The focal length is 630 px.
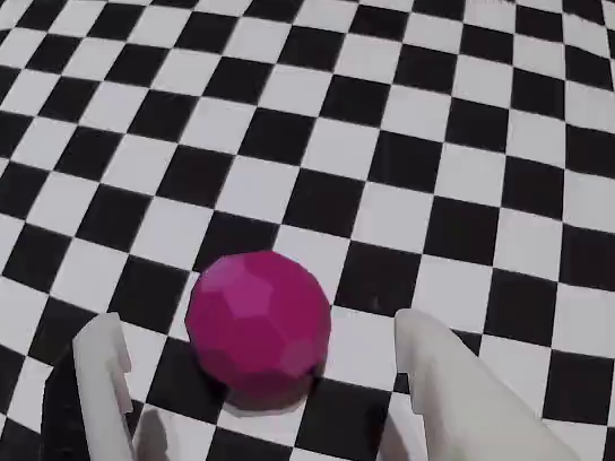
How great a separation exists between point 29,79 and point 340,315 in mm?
149

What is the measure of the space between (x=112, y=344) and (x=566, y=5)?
0.708 ft

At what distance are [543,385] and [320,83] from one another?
0.119 m

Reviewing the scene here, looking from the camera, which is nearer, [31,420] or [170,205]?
[31,420]

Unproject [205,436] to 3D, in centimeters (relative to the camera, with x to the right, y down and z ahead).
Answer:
(-2.6, 5.2, 14.7)

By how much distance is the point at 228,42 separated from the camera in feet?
0.698

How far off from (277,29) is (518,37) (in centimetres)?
9.0

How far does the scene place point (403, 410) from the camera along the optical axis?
0.489 feet

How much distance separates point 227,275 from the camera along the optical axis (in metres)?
0.135

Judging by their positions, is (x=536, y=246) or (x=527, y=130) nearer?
(x=536, y=246)

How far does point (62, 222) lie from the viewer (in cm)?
17.9

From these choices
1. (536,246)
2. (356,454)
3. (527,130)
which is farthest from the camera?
(527,130)

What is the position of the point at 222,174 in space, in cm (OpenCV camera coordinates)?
(-2.6, -1.7, 18.5)

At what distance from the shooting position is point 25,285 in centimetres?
16.8

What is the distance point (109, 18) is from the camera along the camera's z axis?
0.223 meters

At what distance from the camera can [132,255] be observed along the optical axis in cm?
17.3

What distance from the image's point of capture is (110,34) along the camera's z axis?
0.218 meters

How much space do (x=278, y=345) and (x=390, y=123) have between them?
92 mm

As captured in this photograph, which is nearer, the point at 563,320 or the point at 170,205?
the point at 563,320

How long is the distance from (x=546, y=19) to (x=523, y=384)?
0.147 m

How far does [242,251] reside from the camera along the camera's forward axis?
0.173 meters

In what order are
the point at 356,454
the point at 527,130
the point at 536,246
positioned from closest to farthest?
the point at 356,454
the point at 536,246
the point at 527,130

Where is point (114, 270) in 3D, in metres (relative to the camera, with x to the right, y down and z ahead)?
(-0.056, 0.012, 0.171)
